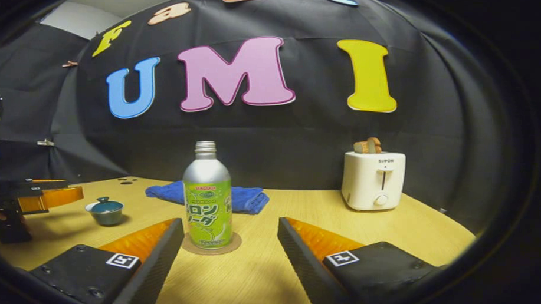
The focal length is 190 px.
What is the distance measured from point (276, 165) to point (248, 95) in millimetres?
271

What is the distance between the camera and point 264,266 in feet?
0.718

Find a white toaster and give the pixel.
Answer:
(373, 178)

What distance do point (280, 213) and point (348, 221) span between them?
0.536ft

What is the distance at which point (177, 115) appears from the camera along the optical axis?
0.592 metres

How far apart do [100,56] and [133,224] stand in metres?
0.954

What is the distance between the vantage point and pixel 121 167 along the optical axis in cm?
66.3

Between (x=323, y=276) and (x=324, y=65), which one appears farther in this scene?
(x=324, y=65)

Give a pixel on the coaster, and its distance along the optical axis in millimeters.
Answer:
(213, 251), 246 millimeters

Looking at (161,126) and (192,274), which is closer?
(192,274)

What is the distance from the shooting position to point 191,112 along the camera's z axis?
1.929ft

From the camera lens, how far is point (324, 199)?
525 mm

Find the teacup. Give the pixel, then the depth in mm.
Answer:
(105, 210), 238 mm

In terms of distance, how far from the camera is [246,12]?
0.500 metres

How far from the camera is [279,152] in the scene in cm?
60.2

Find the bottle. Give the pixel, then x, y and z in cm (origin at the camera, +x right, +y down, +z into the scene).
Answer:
(207, 199), at (-8.2, 7.3, 23.3)

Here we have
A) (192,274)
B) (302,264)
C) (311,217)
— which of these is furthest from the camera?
(311,217)

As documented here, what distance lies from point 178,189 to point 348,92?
0.620m

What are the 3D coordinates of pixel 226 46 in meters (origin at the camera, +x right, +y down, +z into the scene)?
(-0.127, -0.406, 0.530)

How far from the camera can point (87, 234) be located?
191mm

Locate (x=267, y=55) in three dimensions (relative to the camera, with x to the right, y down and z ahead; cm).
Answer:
(0.7, -35.2, 53.0)
